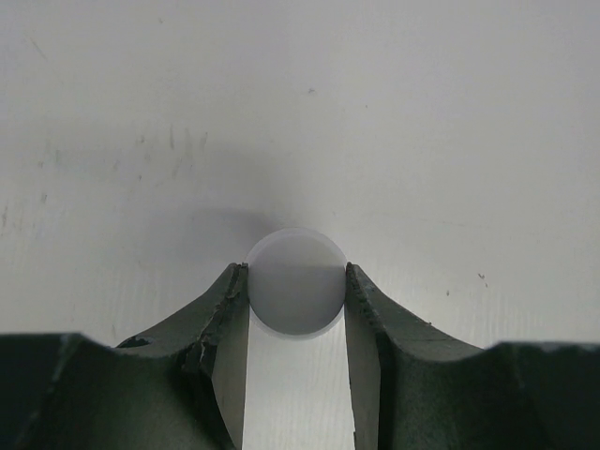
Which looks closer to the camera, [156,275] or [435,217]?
[156,275]

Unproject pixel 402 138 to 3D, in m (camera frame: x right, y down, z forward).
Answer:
(0.072, -0.064, 0.259)

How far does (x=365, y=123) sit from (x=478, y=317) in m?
0.158

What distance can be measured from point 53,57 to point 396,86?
230mm

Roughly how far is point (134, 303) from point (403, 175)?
198 mm

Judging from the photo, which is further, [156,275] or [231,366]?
[156,275]

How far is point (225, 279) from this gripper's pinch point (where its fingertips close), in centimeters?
3.9

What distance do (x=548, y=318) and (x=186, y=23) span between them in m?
0.329

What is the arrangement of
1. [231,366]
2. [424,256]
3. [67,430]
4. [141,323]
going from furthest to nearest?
1. [424,256]
2. [141,323]
3. [231,366]
4. [67,430]

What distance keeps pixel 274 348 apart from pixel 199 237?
0.285ft

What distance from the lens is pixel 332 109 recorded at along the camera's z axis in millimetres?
255

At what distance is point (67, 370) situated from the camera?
0.111 ft

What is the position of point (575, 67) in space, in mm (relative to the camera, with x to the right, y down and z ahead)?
(211, -124, 280)

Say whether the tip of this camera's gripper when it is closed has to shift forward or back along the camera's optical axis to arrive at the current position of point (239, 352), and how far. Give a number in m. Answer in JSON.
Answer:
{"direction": "back", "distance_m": 0.049}

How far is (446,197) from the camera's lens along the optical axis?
10.23 inches

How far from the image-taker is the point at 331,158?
25.2 cm

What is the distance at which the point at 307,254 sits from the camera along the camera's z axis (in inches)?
5.63

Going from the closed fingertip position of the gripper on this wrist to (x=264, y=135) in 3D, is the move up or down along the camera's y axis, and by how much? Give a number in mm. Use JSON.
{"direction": "up", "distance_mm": 81}

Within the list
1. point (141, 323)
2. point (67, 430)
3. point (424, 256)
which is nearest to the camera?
point (67, 430)

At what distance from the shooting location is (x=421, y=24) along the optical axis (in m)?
0.268

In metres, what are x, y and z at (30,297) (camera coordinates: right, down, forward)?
(-0.167, 0.043, 0.224)

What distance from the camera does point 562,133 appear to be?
274 millimetres

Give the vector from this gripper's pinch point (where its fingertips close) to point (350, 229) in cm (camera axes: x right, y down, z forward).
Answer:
(3.4, -1.8, 10.1)

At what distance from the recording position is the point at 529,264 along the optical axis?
0.264 metres

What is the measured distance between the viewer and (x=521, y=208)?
26.6 centimetres

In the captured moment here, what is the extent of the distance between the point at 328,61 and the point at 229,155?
0.318 feet
